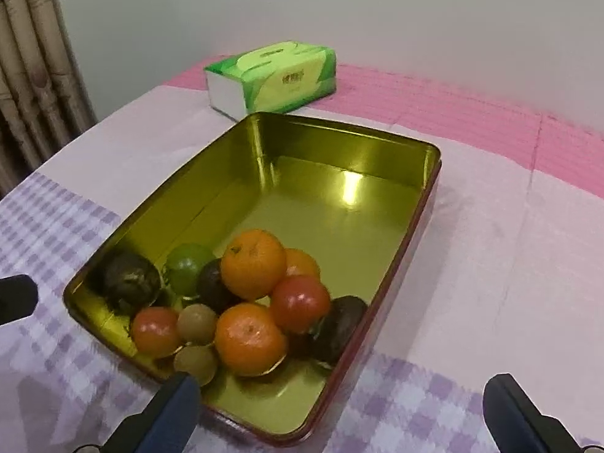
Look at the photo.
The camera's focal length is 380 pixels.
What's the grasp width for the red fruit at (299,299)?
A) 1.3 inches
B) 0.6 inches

A

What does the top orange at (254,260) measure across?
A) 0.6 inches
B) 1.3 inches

B

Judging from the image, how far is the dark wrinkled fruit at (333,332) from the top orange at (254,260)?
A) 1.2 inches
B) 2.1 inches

B

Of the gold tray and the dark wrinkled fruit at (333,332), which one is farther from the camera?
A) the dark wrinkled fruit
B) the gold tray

B

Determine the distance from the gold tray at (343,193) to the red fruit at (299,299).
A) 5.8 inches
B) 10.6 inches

A

